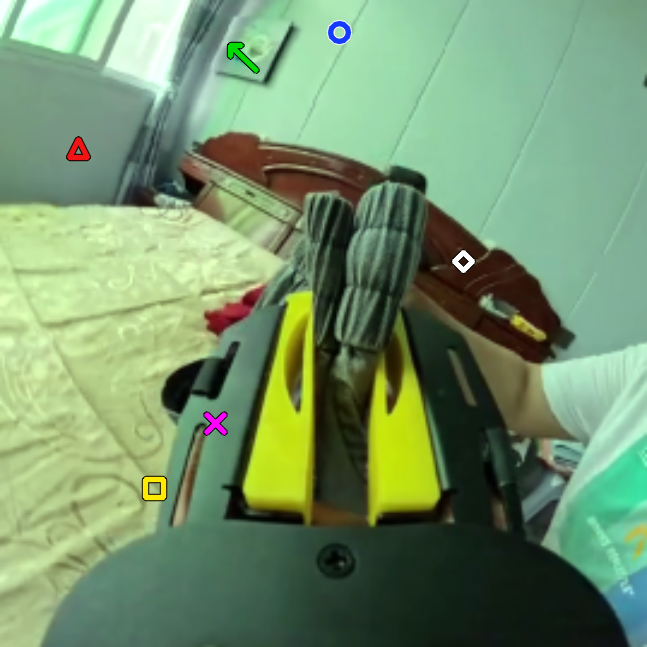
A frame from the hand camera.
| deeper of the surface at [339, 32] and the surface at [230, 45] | surface at [230, 45] |
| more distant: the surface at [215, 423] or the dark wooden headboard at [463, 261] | dark wooden headboard at [463, 261] |
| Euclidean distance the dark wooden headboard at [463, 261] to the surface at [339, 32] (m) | 1.6 |
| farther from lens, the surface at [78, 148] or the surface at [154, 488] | surface at [78, 148] |
